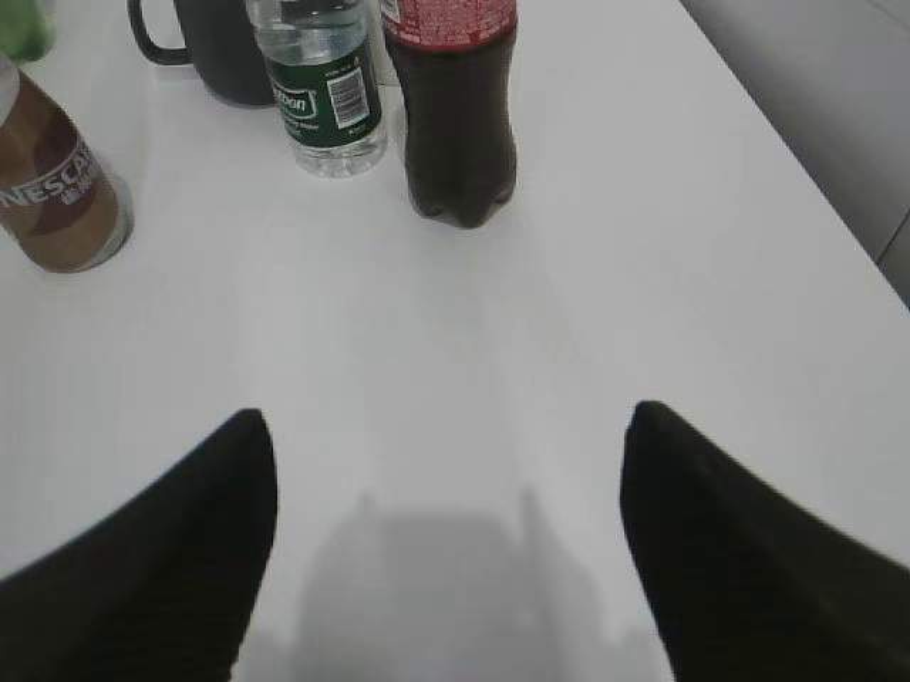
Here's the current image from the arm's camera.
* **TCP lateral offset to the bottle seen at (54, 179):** Left: 18 cm
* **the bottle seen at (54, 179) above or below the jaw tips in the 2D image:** Above
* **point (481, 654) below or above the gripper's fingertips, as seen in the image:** Below
